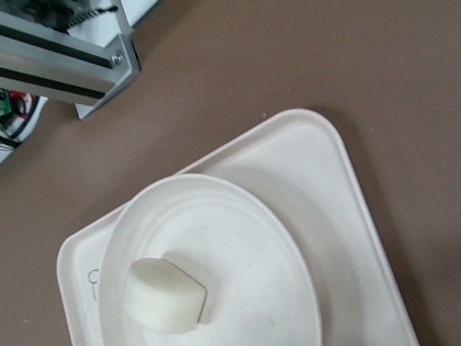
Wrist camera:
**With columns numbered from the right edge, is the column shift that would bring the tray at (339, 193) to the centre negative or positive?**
positive

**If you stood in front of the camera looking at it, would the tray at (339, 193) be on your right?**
no

